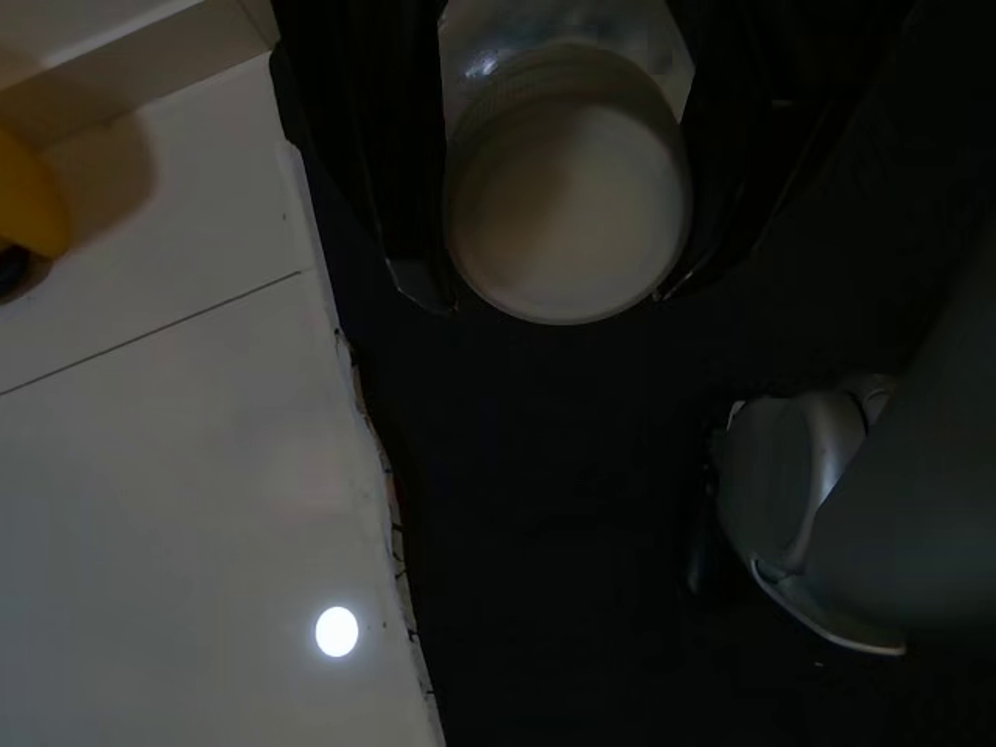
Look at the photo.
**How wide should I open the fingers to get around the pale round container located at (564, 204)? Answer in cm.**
Approx. 3.3 cm.

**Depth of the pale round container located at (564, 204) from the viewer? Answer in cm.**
Approx. 8.5 cm.

